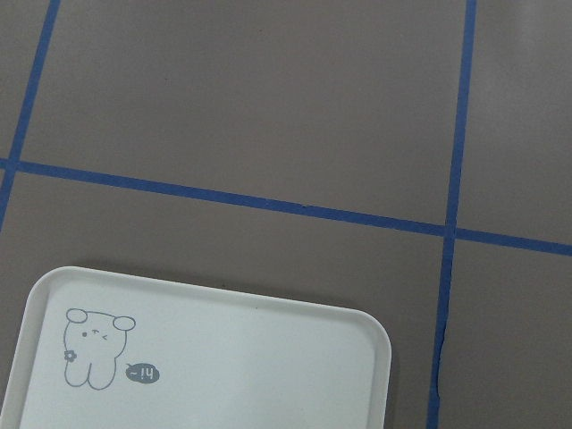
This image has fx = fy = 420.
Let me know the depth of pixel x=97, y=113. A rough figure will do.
~386 millimetres.
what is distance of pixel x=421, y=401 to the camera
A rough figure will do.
~353 millimetres.
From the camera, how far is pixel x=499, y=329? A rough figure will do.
~364 millimetres.
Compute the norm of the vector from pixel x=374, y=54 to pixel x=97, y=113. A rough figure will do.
~267 millimetres.
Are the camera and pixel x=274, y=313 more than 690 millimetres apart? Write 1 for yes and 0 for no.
0
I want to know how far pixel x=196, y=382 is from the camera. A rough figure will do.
~350 millimetres.
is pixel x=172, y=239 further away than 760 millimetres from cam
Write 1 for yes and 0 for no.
0
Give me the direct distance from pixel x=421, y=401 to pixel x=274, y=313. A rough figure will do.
~145 millimetres.
